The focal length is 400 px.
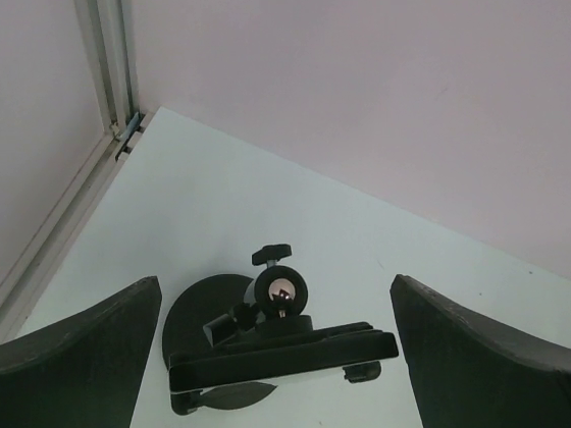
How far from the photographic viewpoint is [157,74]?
15.04 inches

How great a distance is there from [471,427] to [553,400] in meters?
0.032

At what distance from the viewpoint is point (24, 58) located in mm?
280

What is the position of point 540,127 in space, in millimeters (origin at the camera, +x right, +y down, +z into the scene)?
(196, -66, 309)

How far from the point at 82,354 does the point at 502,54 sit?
30.0 cm

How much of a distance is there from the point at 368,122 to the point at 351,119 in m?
0.016

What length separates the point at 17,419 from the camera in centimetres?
6.9

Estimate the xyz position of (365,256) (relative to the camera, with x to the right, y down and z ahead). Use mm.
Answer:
(82, 43, 407)

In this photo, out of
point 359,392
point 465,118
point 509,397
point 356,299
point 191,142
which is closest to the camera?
point 509,397

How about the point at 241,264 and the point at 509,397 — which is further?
the point at 241,264

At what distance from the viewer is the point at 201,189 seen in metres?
0.390

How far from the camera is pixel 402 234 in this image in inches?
16.96

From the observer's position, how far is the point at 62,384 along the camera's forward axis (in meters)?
0.082

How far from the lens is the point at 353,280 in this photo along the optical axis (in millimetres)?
392

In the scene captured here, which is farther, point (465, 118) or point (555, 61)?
point (465, 118)

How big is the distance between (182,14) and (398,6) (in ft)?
0.548

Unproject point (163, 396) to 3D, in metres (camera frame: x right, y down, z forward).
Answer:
(-0.095, 0.143, 0.304)

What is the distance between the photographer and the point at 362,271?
39.9 centimetres

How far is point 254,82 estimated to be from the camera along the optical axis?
0.356 m

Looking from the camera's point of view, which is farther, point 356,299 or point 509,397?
point 356,299

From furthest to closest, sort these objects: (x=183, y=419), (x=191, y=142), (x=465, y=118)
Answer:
(x=191, y=142) → (x=465, y=118) → (x=183, y=419)

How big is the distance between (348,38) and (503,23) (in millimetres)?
100

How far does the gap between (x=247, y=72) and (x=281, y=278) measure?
21.7cm
